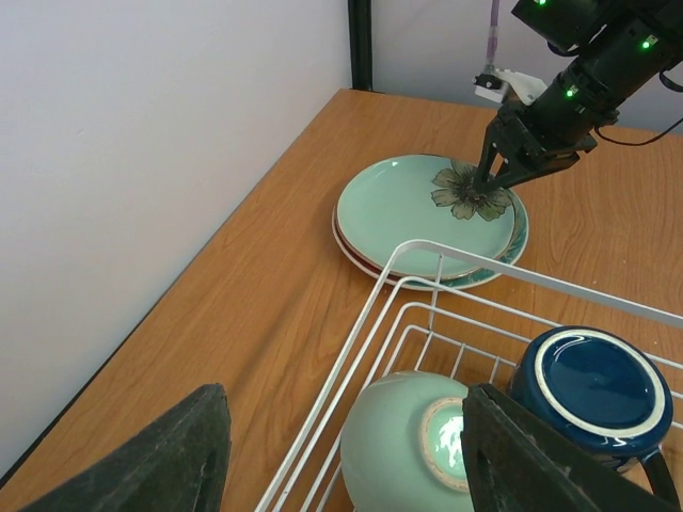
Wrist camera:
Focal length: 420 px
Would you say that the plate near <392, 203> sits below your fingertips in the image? no
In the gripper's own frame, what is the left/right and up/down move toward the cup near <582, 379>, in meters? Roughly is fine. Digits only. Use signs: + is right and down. [0.15, 0.10]
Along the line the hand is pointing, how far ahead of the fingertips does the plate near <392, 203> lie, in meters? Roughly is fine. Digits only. 0.41
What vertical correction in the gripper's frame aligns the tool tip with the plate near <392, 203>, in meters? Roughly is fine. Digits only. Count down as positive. 0.08
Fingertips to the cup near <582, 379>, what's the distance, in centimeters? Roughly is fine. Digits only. 22
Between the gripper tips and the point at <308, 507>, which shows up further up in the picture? the gripper tips
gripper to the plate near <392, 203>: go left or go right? right
